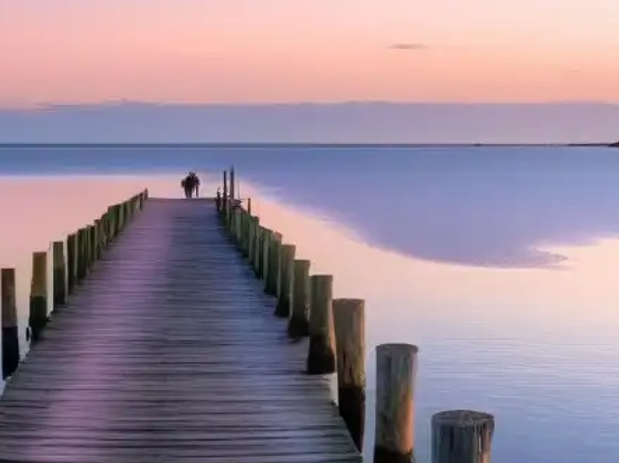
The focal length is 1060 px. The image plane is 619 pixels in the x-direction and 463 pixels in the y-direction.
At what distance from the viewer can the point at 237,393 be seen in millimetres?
10020

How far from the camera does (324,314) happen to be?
11.8 m

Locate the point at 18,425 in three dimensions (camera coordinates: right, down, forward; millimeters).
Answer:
(-2460, 1649, 8798)

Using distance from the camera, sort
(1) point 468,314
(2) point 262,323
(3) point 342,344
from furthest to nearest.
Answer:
(1) point 468,314 > (2) point 262,323 > (3) point 342,344

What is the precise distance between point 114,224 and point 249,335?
13827mm

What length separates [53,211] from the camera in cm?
5234

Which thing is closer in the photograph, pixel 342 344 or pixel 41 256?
pixel 342 344

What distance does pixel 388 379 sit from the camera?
8.41 meters

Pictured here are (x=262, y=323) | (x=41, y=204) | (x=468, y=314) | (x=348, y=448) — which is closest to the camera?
(x=348, y=448)

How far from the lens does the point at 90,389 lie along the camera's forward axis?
1012cm

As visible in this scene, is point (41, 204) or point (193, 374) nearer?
point (193, 374)

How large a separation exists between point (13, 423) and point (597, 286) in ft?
68.5

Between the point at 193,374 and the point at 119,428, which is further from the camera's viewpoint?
the point at 193,374

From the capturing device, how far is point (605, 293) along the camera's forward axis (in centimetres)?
2619

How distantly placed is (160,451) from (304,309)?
542cm

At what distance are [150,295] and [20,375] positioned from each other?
535cm

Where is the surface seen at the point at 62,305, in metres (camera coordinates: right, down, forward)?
(-3.65, 1.10, 15.47)

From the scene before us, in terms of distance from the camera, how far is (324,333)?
1169cm

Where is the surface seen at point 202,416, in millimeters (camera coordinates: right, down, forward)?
(-927, 1603, 9118)

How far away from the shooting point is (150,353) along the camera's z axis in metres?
11.8

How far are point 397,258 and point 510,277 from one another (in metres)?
5.24

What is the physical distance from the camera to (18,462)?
781 centimetres

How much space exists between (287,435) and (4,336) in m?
7.30
